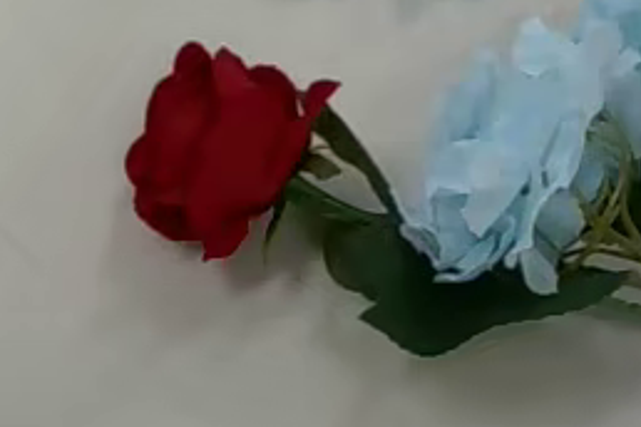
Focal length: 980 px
Prompt: To hide the blue flower @ (x=510, y=162), which half of the photo should you cover, the right or left?
Response: right

Prompt: If you stood in front of the camera looking at it, would the blue flower @ (x=510, y=162) be on your left?
Response: yes

